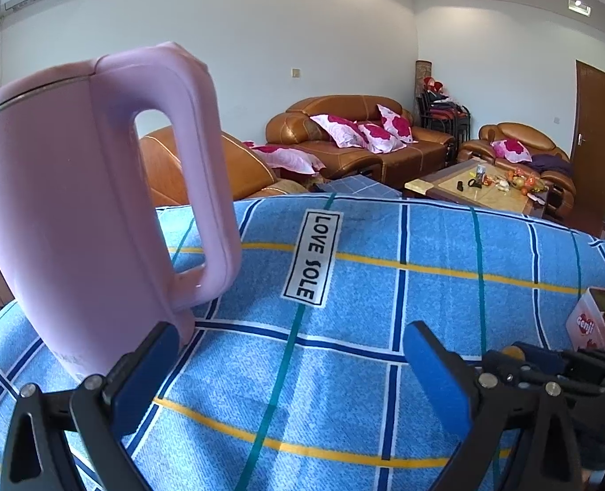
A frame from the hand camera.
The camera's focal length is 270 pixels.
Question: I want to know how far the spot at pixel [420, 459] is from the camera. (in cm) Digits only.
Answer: 11.3

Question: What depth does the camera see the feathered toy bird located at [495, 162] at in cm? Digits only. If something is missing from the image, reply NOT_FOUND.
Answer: NOT_FOUND

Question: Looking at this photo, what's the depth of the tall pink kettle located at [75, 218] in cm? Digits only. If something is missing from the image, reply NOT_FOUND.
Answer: 10.1

